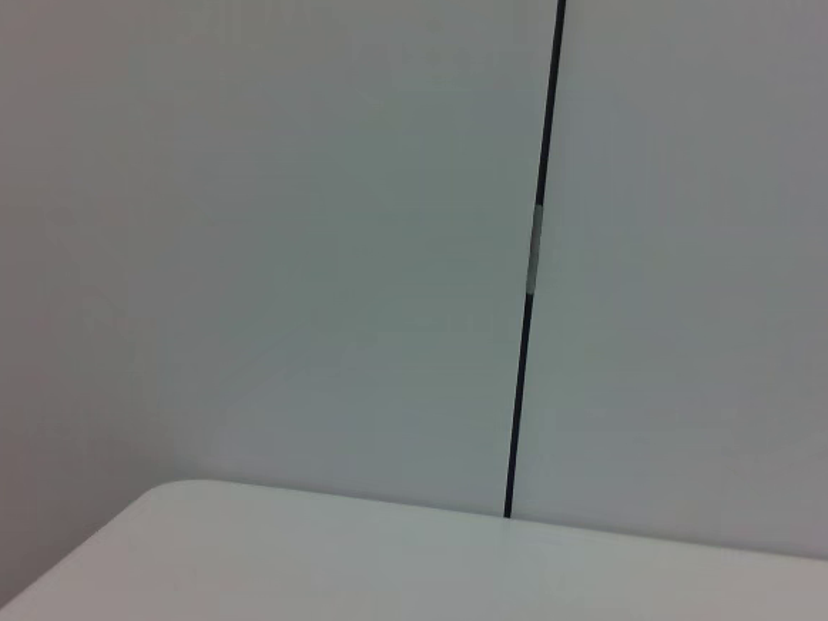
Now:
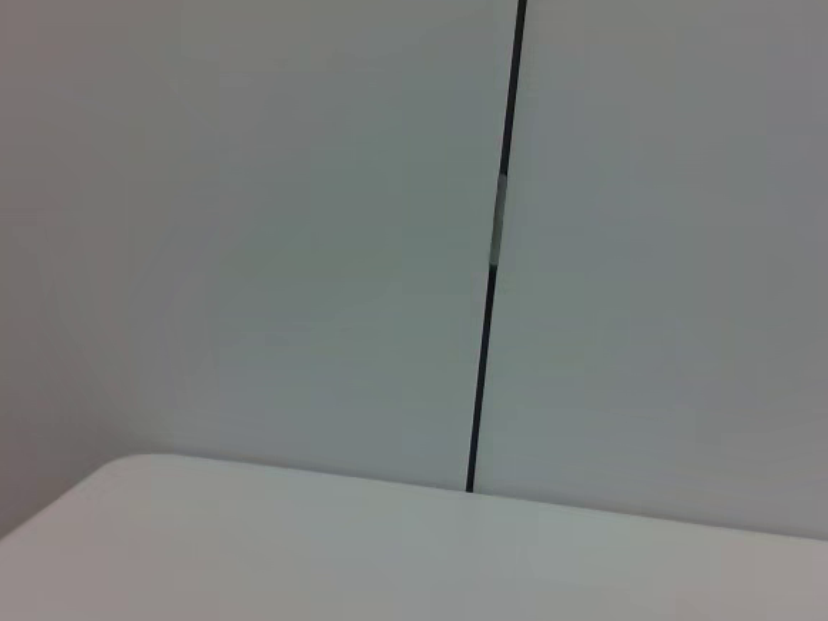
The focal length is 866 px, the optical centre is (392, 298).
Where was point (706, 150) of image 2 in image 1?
[738, 179]
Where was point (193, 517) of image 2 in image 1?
[240, 542]
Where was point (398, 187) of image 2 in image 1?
[435, 217]
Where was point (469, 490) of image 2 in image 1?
[507, 516]
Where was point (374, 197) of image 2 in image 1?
[412, 227]
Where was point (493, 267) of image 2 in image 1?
[530, 295]
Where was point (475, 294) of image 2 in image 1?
[511, 320]
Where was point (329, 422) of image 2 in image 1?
[368, 447]
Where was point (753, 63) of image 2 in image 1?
[783, 95]
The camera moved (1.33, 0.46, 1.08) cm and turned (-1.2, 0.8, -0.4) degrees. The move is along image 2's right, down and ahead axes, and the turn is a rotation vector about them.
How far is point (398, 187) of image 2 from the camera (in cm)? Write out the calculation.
In image 1: (435, 217)
Lens distortion: small
Corrected for the turn = (435, 217) rotated by (1.2, -0.8, 0.4) degrees = (424, 199)
Parallax in x = 424 - 398 = 26 px
Pixels from centre = 424 - 392 = 32 px
Depth = (focal length * move right - pixels from centre * move ahead) / parallax = (866 * 1.33 - 32 * 1.08) / 26 = (1151.78 - 34.56) / 26 = 1117.22 / 26 = 43.0 cm
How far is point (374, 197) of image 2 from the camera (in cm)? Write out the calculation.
In image 1: (412, 227)
Lens distortion: small
Corrected for the turn = (412, 227) rotated by (1.2, -0.8, 0.4) degrees = (400, 209)
Parallax in x = 400 - 374 = 26 px
Pixels from centre = 400 - 392 = 8 px
Depth = (focal length * move right - pixels from centre * move ahead) / parallax = (866 * 1.33 - 8 * 1.08) / 26 = (1151.78 - 8.64) / 26 = 1143.14 / 26 = 44.0 cm
